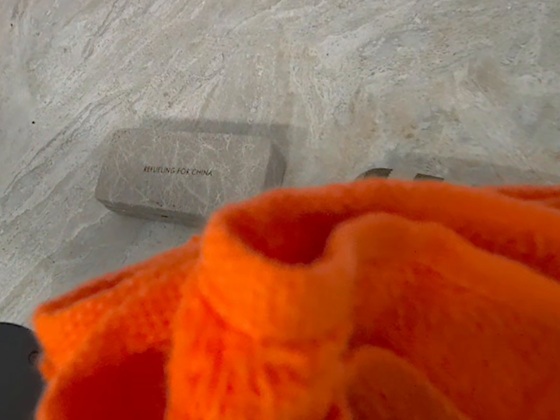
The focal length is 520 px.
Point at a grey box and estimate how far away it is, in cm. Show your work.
Pixel: (172, 174)
Edge pixels: (186, 224), (193, 130)
Span in the image = sqrt((193 - 186)^2 + (224 - 130)^2) = 94 px
Real span ≈ 7.2 cm
Distance = focal length * real span / span in the image = 520 * 7.2 / 94 = 39.8 cm
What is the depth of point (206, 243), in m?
0.075
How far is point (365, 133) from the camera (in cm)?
39.5
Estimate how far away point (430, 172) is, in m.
0.362
